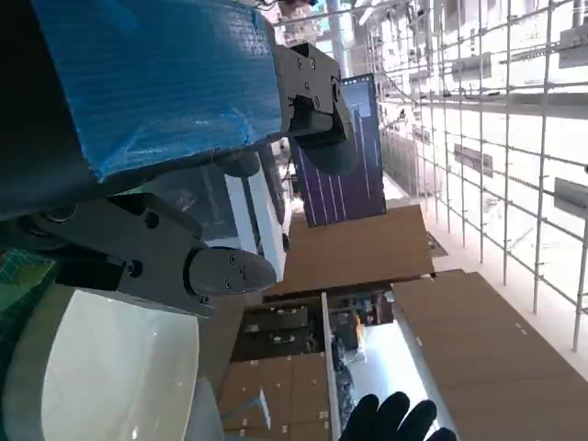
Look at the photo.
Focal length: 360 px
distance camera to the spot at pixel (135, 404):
16.0 inches
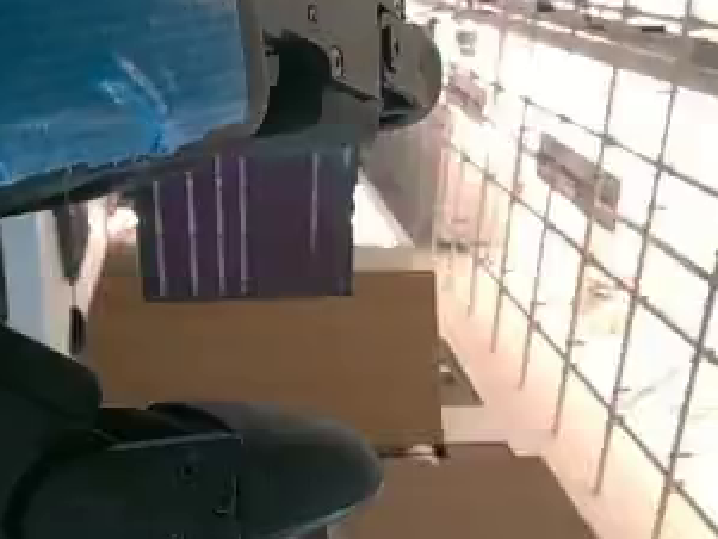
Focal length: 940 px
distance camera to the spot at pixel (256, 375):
153.6 inches
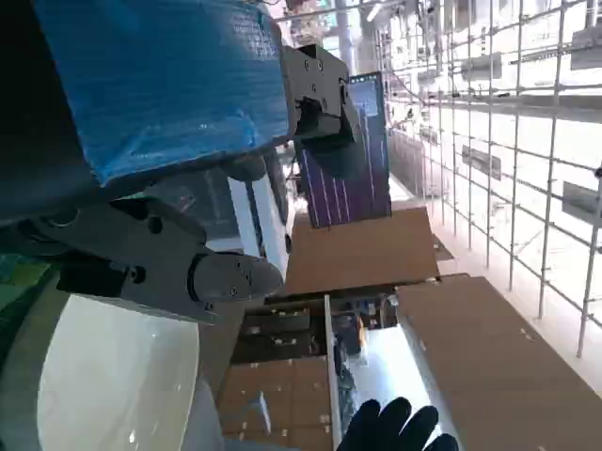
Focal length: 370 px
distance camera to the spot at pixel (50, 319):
10.9 inches
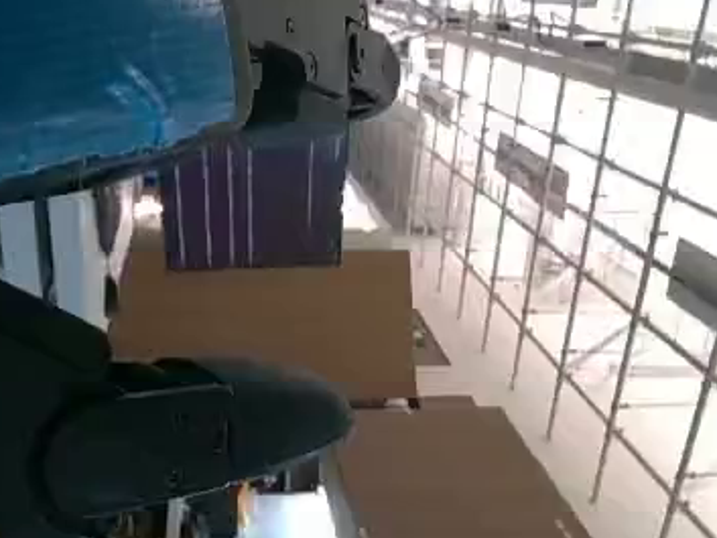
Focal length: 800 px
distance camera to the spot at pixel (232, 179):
66.0 inches
